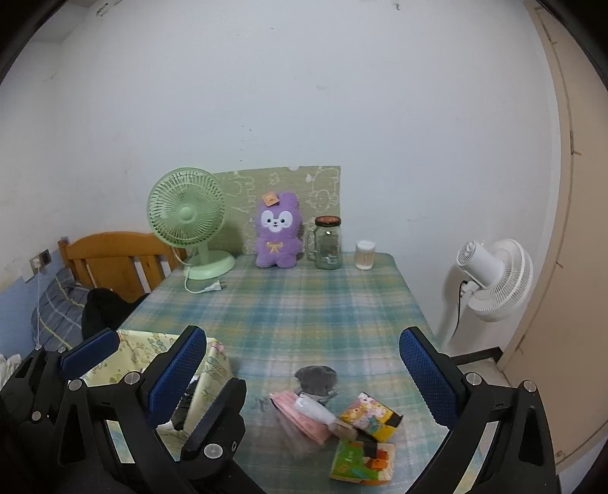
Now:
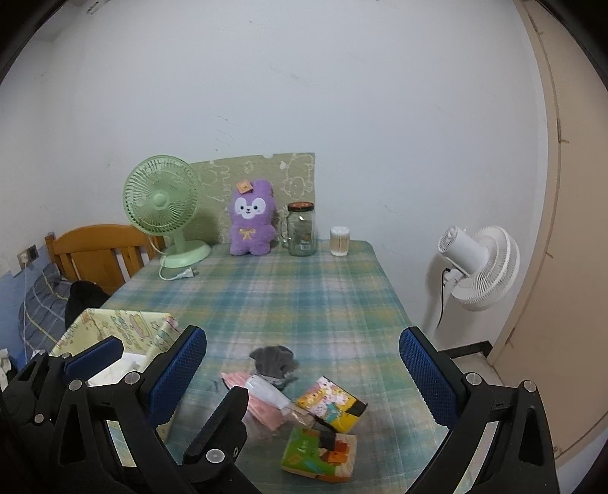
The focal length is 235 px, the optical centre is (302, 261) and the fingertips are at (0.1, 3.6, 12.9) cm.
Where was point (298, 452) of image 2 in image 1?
[345, 461]
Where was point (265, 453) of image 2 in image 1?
[313, 464]
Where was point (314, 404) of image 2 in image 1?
[356, 418]
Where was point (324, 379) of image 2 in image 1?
[364, 395]
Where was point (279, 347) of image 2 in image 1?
[324, 367]
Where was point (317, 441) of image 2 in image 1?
[362, 451]
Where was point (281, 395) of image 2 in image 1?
[328, 412]
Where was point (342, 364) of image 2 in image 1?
[376, 379]
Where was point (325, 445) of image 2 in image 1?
[368, 454]
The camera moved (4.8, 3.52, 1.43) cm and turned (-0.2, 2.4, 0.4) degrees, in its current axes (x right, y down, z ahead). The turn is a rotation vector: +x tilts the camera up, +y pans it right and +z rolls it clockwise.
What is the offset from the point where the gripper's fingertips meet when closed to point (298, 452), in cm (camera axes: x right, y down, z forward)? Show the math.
Match in image 1: (345, 461)
Lens distortion: too large to triangulate
Estimated depth ≈ 18.1 cm
Right of the camera ≈ -0.4 cm
Down from the camera ≈ 19.5 cm
From the fingertips = (right, down, depth) - fingertips = (-0.4, 19.5, 18.1) - (0.1, 3.6, 12.9) = (-0.5, 15.9, 5.2) cm
Between the fingers? no
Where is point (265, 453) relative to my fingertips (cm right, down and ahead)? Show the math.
Match in image 1: (313, 464)
Lens distortion: too large to triangulate
Estimated depth ≈ 19.5 cm
Right of the camera ≈ -4.1 cm
Down from the camera ≈ 21.5 cm
From the fingertips = (right, down, depth) - fingertips = (-4.1, 21.5, 19.5) - (0.1, 3.6, 12.9) = (-4.2, 17.9, 6.6) cm
Between the fingers? no
